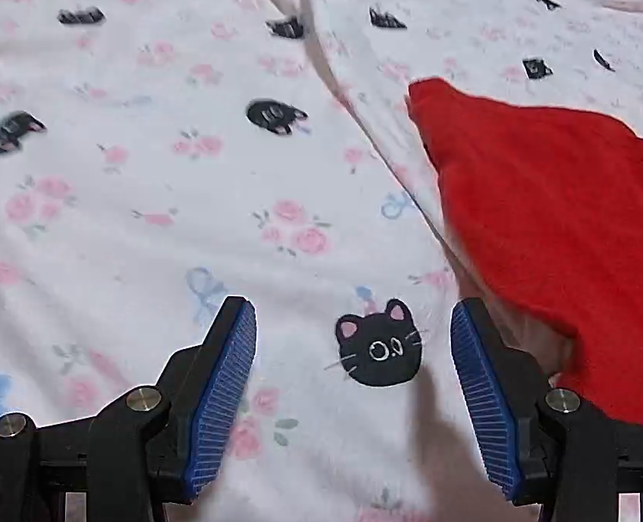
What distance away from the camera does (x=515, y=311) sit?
0.149 metres

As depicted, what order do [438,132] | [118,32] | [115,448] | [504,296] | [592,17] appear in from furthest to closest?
[592,17], [118,32], [438,132], [504,296], [115,448]

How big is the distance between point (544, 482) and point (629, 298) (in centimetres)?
13.2

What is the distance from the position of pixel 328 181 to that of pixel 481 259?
6.9 cm

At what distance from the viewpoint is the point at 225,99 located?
215mm

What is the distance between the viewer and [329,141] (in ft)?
0.679

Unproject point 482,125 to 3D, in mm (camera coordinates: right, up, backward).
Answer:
(80, 66, -218)

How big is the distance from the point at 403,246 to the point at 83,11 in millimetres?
253

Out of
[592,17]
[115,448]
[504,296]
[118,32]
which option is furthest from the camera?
[592,17]

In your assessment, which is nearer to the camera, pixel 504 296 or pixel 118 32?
pixel 504 296

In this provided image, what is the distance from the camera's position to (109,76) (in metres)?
0.211

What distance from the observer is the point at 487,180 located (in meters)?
0.190

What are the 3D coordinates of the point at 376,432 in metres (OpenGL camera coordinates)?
(0.014, -0.046, -0.121)

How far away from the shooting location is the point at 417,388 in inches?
5.32

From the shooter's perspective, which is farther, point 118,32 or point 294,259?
point 118,32

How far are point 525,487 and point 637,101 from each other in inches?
15.72

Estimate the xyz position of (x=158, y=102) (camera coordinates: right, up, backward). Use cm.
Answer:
(-7.8, 7.2, -20.4)

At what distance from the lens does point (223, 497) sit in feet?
0.334

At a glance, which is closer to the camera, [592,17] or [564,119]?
[564,119]

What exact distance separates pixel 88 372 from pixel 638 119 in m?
0.397

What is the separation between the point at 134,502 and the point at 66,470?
19mm

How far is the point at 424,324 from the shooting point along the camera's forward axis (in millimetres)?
152

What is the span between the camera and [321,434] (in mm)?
119
